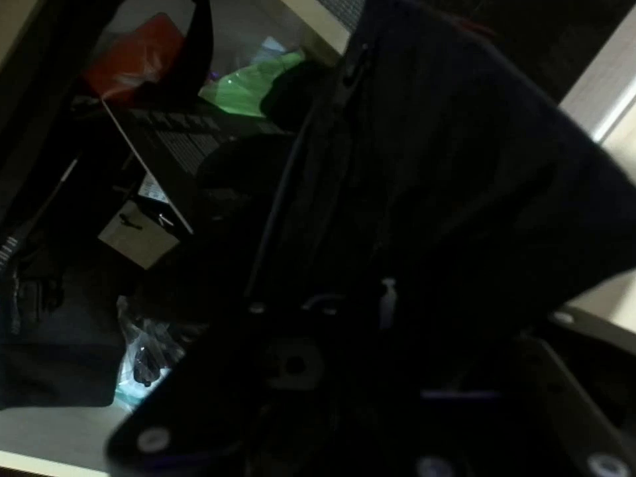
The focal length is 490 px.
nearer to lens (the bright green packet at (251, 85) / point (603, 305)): point (603, 305)
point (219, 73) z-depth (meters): 0.316
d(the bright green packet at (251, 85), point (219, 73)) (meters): 0.023
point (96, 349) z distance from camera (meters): 0.346
